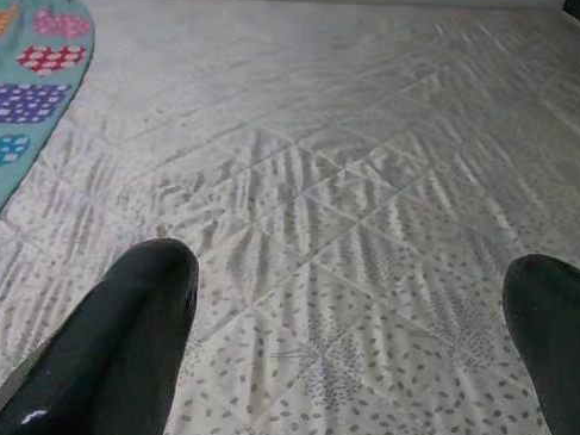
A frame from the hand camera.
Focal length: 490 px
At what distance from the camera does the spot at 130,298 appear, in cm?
Looks like 7.6 cm.

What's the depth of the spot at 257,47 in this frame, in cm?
Looks like 103.7 cm.

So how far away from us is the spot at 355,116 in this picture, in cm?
I'd say 82.9 cm.

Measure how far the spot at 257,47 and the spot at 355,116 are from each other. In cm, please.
It's about 32.9 cm.

